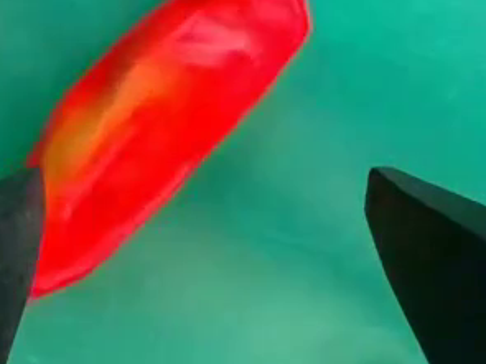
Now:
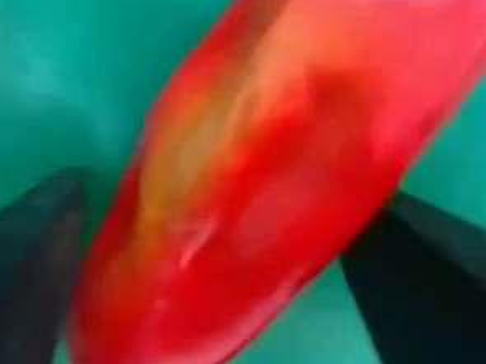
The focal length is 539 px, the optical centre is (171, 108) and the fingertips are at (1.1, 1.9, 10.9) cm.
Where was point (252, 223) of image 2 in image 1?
[110, 187]
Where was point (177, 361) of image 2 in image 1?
[61, 271]
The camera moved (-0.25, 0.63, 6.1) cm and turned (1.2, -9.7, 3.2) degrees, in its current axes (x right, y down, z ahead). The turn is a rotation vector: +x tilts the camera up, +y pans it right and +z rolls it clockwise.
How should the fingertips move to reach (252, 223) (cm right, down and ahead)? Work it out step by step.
Match in image 1: (110, 187)
Lens distortion: small
With the camera's turn undone = (110, 187) rotated by (-1.2, 9.7, -3.2) degrees = (206, 199)
Parallax in x = 206 − 252 = -46 px
Pixels from centre = 206 − 171 = 35 px
Depth = (focal length × move right − pixels from centre × move ahead) ÷ parallax = (539 × (-0.25) − 35 × 6.1) ÷ (-46) = (-134.75 − 213.5) ÷ (-46) = -348.25 ÷ (-46) = 7.6 cm
Right of the camera = (x − centre x) × depth ÷ focal length = (252 − 171) × 7.6 ÷ 539 = 1.1 cm
Down from the camera = (y − centre y) × depth ÷ focal length = (223 − 108) × 7.6 ÷ 539 = 1.6 cm
Offset = (right, down, depth) − fingertips = (1.1, 1.6, 7.6) − (1.1, 1.9, 10.9) = (0.0, -0.3, -3.3) cm
Is that point where the fingertips would close? maybe
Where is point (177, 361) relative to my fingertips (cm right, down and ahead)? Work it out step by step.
Match in image 1: (61, 271)
Lens distortion: small
With the camera's turn undone = (61, 271) rotated by (-1.2, 9.7, -3.2) degrees = (163, 284)
Parallax in y = 284 − 361 = -77 px
Pixels from centre = 284 − 108 = 176 px
Depth = (focal length × move down − pixels from centre × move ahead) ÷ parallax = (539 × 0.63 − 176 × 6.1) ÷ (-77) = (339.57 − 1073.6) ÷ (-77) = -734.03 ÷ (-77) = 9.5 cm
Right of the camera = (x − centre x) × depth ÷ focal length = (177 − 171) × 9.5 ÷ 539 = 0.1 cm
Down from the camera = (y − centre y) × depth ÷ focal length = (361 − 108) × 9.5 ÷ 539 = 4.5 cm
Offset = (right, down, depth) − fingertips = (0.1, 4.5, 9.5) − (1.1, 1.9, 10.9) = (-1.0, 2.6, -1.4) cm
Is that point where the fingertips would close? no
